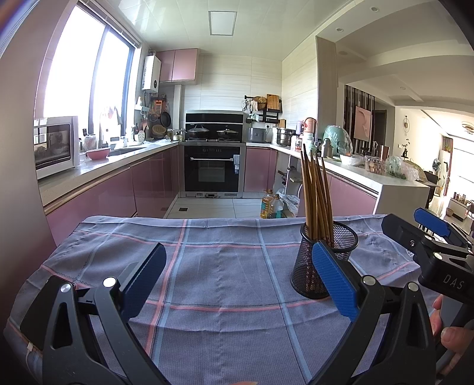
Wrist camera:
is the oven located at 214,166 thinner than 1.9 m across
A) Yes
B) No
A
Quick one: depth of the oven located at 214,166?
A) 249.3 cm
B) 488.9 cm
A
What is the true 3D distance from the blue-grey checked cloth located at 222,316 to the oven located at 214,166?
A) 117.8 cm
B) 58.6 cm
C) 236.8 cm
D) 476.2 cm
C
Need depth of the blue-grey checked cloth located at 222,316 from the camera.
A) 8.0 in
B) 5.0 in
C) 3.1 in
A
